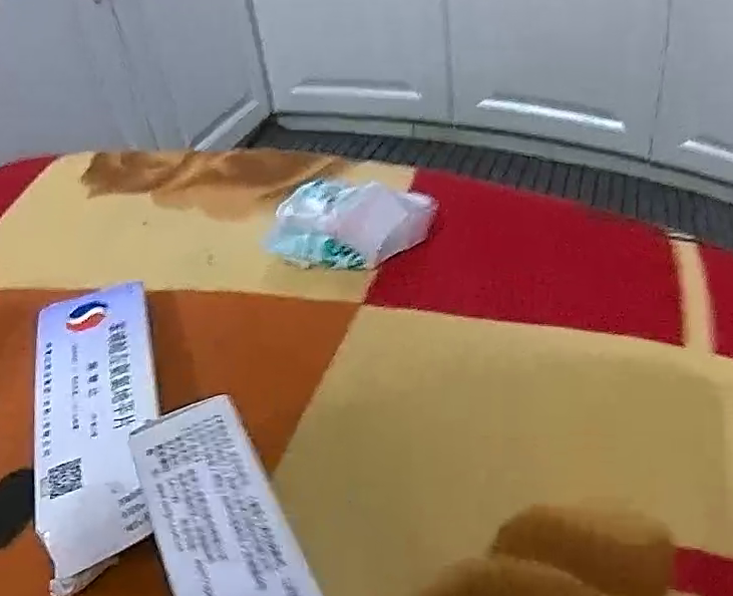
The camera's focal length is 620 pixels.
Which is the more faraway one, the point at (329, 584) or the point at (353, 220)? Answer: Farther: the point at (353, 220)
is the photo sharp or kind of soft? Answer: kind of soft and blurry
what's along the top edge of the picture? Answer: there are white cabinets with panelled doors.
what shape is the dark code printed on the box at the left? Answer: roughly square
